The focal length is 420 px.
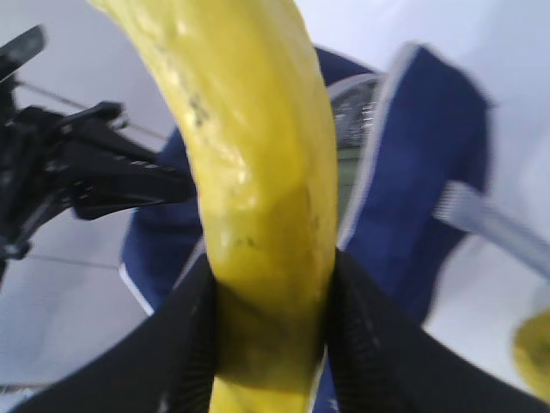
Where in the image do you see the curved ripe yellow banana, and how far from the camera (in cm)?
[249, 172], 8.3 cm

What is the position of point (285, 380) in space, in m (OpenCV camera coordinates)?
(0.002, 0.045, 0.100)

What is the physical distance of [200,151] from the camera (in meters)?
0.085

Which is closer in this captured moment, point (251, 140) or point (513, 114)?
point (251, 140)

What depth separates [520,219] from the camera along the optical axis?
350 millimetres

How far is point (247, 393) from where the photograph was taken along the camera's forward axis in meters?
0.102

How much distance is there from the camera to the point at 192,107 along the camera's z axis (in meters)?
0.081

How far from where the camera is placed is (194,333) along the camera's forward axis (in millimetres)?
79

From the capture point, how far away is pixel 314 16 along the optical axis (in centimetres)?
59.8

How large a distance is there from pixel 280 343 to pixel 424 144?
0.180m

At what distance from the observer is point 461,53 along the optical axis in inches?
16.78

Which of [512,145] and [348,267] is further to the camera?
[512,145]

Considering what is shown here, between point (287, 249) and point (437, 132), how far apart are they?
0.189 meters

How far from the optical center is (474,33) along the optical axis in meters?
0.422

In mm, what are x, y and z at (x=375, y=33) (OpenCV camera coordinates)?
(118, -189, 511)

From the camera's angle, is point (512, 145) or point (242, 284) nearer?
point (242, 284)

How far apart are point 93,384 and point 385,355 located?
0.046m

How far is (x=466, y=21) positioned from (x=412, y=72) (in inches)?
9.59
